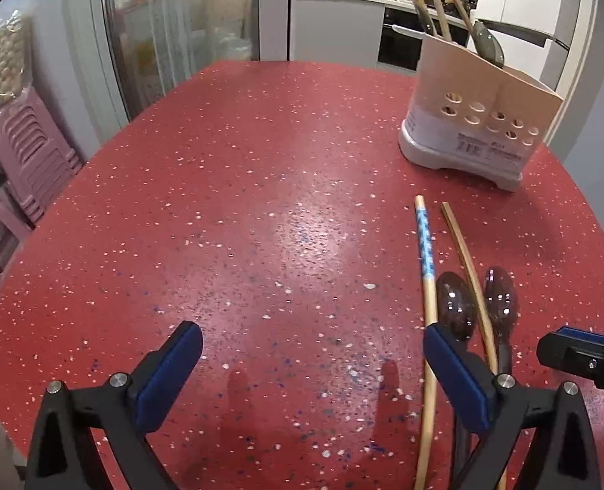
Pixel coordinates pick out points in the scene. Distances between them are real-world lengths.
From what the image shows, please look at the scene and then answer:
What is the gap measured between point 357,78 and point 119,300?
0.503m

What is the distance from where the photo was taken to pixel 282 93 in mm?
353

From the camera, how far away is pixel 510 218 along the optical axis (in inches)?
8.06

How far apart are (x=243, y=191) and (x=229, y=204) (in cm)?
1.8

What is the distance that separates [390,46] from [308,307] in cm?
197.0

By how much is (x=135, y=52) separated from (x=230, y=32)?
13.57 inches

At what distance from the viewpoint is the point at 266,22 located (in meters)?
0.436

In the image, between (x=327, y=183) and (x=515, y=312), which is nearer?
(x=515, y=312)

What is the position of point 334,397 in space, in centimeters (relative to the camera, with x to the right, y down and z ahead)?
(1.7, 8.0, 12.2)

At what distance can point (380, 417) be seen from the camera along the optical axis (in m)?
0.114

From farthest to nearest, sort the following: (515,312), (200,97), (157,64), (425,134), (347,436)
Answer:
(157,64) → (200,97) → (425,134) → (515,312) → (347,436)

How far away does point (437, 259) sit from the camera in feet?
0.575

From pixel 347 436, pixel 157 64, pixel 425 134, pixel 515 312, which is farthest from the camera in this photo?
pixel 157 64

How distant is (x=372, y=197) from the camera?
0.213 m

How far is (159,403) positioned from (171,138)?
0.300 m

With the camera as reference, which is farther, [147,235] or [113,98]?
[113,98]

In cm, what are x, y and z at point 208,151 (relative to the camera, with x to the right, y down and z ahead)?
(-9.8, -9.8, 25.5)

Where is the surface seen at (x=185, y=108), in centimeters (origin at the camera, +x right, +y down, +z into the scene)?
(-17.8, -20.6, 33.6)

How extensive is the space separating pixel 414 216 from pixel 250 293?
5.51 inches

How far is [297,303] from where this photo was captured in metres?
0.156

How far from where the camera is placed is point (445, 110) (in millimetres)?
195

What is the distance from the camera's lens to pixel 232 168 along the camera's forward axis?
0.768ft

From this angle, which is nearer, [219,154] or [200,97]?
[219,154]
